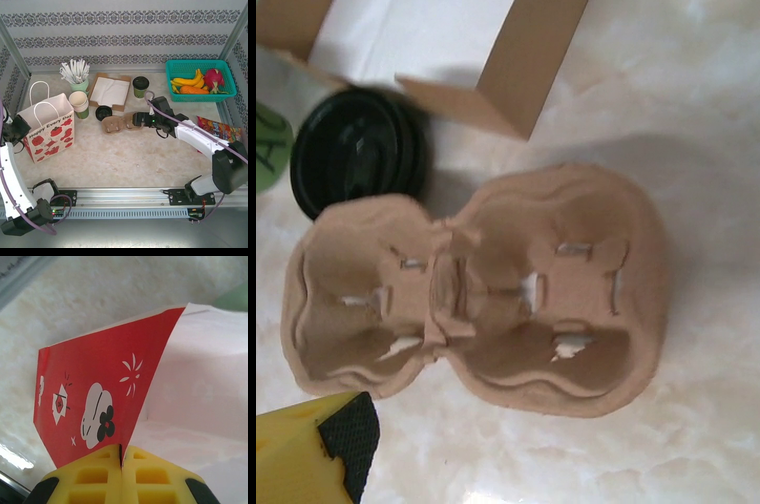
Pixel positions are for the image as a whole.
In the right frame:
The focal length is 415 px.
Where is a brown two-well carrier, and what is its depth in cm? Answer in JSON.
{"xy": [475, 295], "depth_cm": 20.7}
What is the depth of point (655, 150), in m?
0.219
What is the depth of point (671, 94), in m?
0.222
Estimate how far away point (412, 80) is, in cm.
21.2
